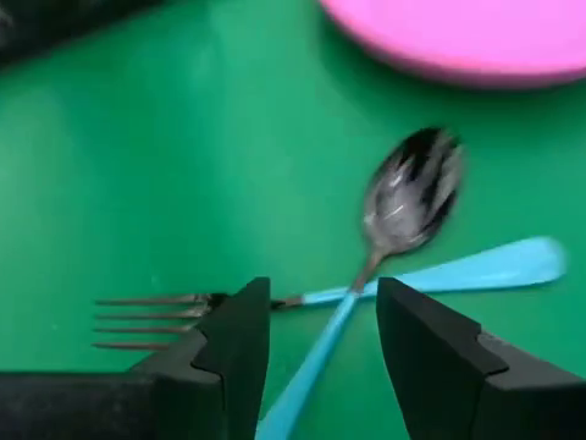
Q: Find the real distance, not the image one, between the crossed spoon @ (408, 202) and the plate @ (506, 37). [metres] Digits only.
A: 0.101
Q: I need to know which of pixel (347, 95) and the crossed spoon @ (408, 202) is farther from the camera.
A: pixel (347, 95)
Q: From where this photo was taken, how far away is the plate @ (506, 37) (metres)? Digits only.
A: 0.191
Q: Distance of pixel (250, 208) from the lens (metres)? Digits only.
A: 0.181
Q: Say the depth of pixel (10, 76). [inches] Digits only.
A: 9.9
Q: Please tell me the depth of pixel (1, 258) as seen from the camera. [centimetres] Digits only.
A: 18.9
